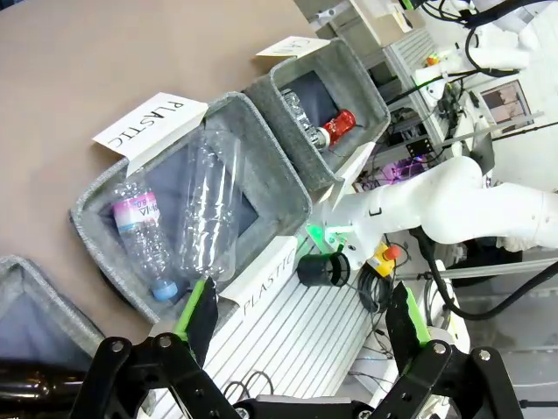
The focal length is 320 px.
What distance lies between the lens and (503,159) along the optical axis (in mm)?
2358

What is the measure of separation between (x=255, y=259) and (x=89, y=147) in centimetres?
28.3

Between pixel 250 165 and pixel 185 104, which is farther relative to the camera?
pixel 250 165

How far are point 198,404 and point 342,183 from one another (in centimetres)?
49.1

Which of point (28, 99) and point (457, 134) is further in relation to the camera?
point (457, 134)

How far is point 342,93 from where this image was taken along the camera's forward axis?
69.9cm

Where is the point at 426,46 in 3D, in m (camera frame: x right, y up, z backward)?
(1.033, 1.152, -1.861)

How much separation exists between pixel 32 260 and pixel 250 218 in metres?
0.34

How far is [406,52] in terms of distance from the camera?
1.54 m

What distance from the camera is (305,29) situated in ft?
2.35

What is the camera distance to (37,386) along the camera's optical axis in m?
0.24

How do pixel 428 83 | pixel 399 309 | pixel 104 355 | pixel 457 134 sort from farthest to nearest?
pixel 457 134 → pixel 428 83 → pixel 399 309 → pixel 104 355

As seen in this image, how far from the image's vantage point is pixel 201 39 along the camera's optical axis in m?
0.52

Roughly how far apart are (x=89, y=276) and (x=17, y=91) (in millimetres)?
280

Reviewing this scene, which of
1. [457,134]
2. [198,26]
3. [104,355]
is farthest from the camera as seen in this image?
[457,134]

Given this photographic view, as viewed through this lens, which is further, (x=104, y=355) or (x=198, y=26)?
(x=198, y=26)

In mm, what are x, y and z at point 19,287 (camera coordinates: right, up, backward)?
(-314, -93, -283)

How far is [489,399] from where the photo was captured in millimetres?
64

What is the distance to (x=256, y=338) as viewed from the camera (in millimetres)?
643

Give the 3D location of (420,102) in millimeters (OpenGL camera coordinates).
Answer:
(775, 592, -1562)

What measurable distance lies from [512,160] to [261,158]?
9.238ft

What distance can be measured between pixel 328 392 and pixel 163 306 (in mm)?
592

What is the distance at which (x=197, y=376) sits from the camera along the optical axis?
7.8 cm
